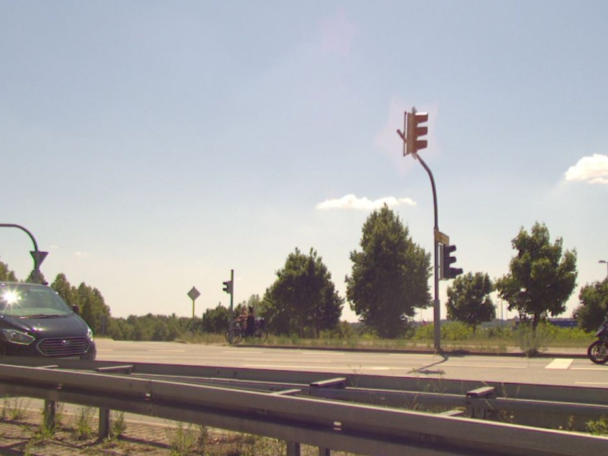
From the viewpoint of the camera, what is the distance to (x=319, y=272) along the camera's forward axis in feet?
187

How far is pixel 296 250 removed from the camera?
5968cm

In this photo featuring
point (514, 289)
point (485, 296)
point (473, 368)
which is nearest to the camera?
point (473, 368)

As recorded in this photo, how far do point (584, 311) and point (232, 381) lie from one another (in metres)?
38.5

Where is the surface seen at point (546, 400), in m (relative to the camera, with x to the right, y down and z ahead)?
(3.62, 2.48, 9.43)

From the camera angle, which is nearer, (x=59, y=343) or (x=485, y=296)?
(x=59, y=343)

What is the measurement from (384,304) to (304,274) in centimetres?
1835

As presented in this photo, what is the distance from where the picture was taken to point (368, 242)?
3947 centimetres

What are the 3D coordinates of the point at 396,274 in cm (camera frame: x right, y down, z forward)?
(554, 269, 3849)

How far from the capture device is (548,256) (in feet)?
126

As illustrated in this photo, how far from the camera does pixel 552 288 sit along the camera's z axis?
124 ft

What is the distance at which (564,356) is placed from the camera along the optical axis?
1877 centimetres

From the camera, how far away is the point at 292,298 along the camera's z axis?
189 feet

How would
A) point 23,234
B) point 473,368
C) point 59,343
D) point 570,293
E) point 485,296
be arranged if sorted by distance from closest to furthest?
1. point 59,343
2. point 473,368
3. point 23,234
4. point 570,293
5. point 485,296

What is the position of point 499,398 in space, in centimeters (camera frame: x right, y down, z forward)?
(298, 252, 966)

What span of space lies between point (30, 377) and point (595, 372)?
12.2m

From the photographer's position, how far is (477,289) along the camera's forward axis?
5330 cm

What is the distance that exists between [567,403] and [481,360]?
8883 mm

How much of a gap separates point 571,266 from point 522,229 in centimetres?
368

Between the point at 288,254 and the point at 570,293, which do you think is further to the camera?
the point at 288,254

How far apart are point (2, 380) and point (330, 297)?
6486cm

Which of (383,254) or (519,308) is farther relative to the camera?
(519,308)

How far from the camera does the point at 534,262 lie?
122 feet
